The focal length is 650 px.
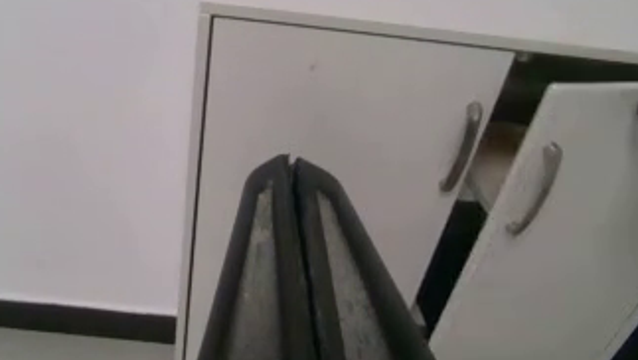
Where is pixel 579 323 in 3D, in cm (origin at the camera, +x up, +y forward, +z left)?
(-16.8, 78.6, -30.0)

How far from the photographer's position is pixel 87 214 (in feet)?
3.304

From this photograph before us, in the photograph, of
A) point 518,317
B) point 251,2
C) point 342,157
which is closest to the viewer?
point 251,2

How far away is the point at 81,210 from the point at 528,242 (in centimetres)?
67.1

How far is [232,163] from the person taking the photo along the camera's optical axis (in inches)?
23.41

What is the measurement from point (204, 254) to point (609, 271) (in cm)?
43.9

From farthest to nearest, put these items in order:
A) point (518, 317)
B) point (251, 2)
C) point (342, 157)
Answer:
point (518, 317) > point (342, 157) > point (251, 2)

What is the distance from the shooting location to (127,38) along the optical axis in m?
0.834

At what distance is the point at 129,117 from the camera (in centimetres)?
90.6

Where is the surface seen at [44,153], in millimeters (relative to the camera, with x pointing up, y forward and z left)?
(41, 929, 415)

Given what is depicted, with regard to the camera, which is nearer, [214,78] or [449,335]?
[214,78]

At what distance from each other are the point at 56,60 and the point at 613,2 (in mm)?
661

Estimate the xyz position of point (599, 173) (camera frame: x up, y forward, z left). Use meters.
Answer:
(0.006, 0.652, -0.263)

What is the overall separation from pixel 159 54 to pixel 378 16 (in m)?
0.411

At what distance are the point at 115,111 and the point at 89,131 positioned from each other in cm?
5.5

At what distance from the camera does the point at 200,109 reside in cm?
54.5

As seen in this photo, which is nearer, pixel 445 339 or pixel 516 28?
pixel 516 28

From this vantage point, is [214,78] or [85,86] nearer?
[214,78]

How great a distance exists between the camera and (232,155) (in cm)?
58.9

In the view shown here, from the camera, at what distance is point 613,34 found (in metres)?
0.592

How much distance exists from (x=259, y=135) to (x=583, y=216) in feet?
1.126

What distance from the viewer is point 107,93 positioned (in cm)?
88.1

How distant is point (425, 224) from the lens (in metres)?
0.678
